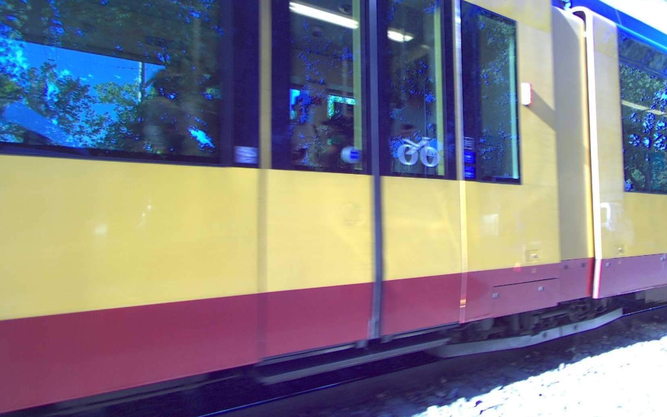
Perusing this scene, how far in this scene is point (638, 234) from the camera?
4.26 metres

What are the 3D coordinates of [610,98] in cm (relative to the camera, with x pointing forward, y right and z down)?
(402, 286, -109)

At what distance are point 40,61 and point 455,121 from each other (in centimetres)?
251

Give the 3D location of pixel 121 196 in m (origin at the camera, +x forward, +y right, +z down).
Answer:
(1.85, -0.98, -0.05)

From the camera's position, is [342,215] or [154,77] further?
[154,77]

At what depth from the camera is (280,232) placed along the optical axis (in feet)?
7.29

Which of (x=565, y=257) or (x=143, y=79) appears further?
(x=565, y=257)

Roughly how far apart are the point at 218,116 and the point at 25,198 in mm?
896

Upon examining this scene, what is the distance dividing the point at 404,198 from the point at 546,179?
1640 millimetres

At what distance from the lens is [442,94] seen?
285 centimetres

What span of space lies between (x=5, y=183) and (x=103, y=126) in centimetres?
44

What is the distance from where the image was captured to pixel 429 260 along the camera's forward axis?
2757 mm

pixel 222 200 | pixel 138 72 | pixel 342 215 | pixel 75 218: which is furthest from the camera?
pixel 138 72

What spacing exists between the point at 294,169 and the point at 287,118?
296 mm

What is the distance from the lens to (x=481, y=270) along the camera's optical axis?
300 centimetres

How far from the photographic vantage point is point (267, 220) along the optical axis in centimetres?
219

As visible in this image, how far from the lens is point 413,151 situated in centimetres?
303

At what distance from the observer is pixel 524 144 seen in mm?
3338

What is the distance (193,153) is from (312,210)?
2.35 feet

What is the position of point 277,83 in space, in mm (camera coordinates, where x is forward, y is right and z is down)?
(2078, -292, -633)

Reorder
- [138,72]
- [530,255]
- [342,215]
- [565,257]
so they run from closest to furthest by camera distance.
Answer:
[342,215] → [138,72] → [530,255] → [565,257]

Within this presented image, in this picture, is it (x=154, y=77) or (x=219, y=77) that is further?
(x=154, y=77)

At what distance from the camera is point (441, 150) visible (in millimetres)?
2699
